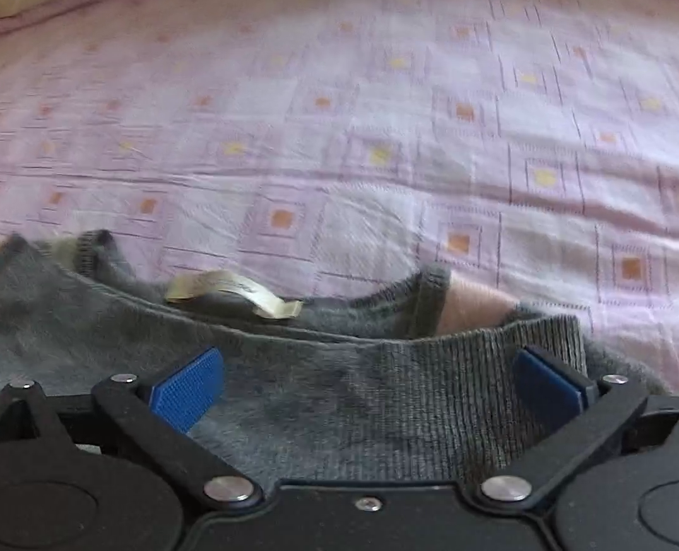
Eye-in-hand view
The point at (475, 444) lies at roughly 14 centimetres from the camera.
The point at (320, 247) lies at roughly 21 centimetres from the camera.
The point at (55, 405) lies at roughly 8 centimetres from the camera.
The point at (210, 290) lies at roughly 20 centimetres from the camera.
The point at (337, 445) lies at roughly 15 centimetres from the camera.
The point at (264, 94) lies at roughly 27 centimetres from the camera.
